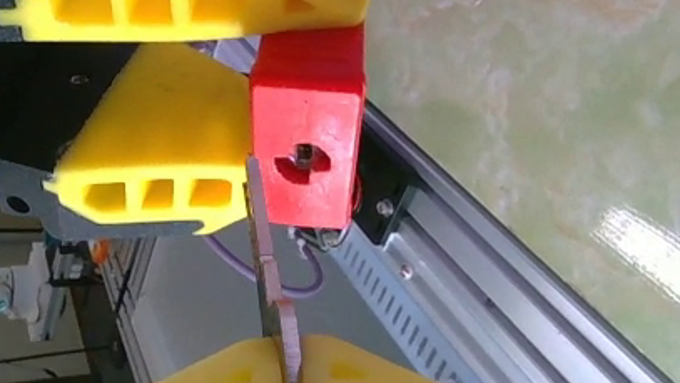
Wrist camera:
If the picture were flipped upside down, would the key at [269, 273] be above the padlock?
Yes
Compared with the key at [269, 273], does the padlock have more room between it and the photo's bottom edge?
Yes
